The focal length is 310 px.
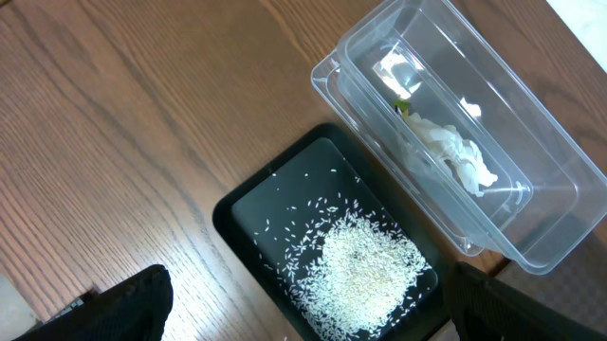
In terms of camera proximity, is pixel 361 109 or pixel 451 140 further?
pixel 361 109

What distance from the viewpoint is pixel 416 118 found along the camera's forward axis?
40.7 centimetres

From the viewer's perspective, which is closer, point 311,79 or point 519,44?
point 311,79

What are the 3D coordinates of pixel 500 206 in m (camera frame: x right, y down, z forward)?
(0.266, 0.048, 0.419)

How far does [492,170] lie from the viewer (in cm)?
42.1

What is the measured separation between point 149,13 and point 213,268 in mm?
341

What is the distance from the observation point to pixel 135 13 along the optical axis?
0.40m

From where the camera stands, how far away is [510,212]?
419 mm

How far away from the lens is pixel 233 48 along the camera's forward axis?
1.337 feet

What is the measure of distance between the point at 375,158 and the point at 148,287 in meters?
0.36

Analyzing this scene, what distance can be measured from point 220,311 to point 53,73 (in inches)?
14.28

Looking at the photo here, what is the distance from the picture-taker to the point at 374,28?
0.35 meters

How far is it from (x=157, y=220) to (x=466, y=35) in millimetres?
421

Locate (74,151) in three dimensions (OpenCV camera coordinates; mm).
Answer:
(-285, -25, 376)

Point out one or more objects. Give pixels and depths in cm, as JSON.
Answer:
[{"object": "black tray", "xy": [256, 205], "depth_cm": 38.7}]

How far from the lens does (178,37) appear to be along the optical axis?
0.40 m

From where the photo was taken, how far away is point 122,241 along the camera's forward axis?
37.0 centimetres

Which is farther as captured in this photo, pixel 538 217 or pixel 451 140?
pixel 538 217
